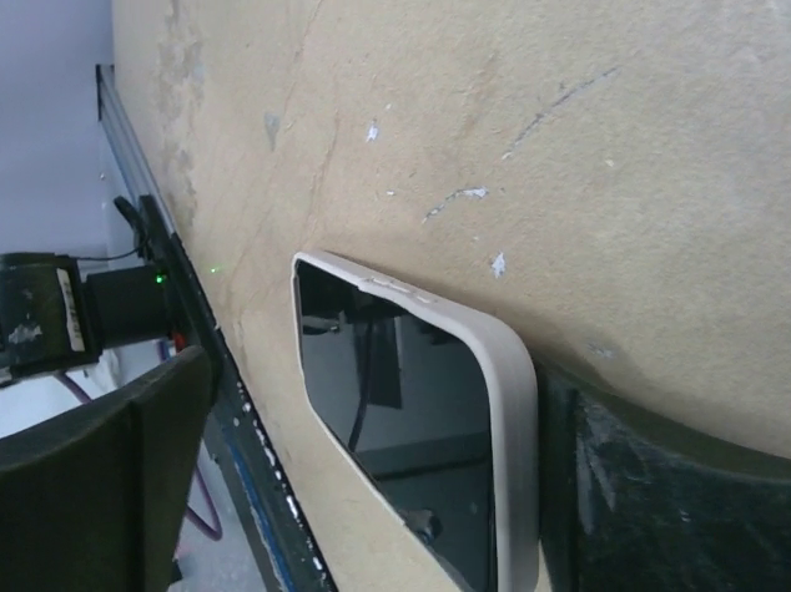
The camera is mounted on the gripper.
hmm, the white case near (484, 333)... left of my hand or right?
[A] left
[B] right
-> B
